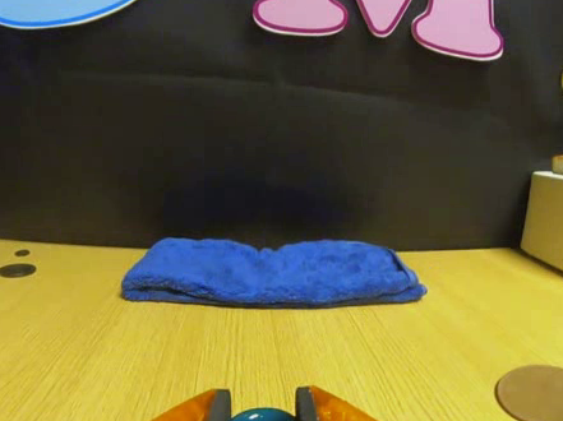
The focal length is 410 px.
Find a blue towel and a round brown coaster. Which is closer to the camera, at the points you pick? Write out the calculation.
Blue towel: at (331, 272), depth ≈ 47.1 cm
Round brown coaster: at (552, 397), depth ≈ 21.2 cm
Compare the depths: 21.2 < 47.1
Answer: round brown coaster
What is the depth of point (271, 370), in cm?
28.8
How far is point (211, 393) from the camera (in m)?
0.137
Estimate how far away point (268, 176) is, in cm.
53.0
